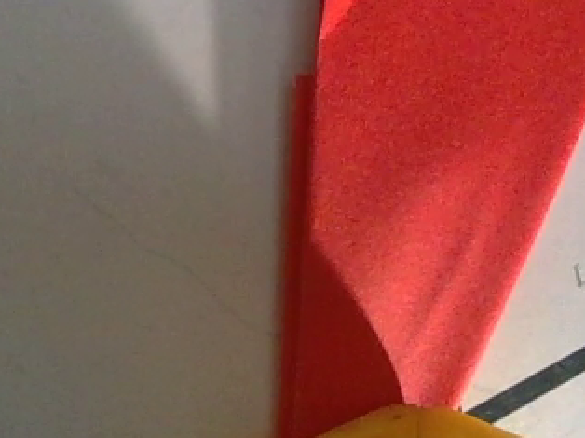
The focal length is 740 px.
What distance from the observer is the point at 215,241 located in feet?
0.265

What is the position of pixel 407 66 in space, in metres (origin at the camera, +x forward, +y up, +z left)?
(0.082, 0.017, -0.013)

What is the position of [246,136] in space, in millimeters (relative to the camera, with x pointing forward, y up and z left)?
(79, 9, 5)

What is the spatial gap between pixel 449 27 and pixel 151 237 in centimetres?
4.1

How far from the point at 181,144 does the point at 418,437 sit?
1.60 inches

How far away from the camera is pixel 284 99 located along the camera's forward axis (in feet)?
0.262

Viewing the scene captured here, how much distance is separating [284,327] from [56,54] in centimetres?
3.8

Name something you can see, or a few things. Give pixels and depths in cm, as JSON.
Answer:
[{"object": "narrow bright red paper plane", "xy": [511, 4], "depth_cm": 8.6}]

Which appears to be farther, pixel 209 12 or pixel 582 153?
pixel 582 153

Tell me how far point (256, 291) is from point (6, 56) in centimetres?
3.4

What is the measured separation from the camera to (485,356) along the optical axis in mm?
98

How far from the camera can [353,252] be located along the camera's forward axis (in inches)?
3.35

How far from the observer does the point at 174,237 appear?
0.079 meters

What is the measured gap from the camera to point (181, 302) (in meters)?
0.081

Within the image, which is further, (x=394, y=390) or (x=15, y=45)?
(x=394, y=390)

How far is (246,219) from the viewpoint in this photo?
0.082 meters

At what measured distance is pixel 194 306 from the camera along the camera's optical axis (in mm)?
82
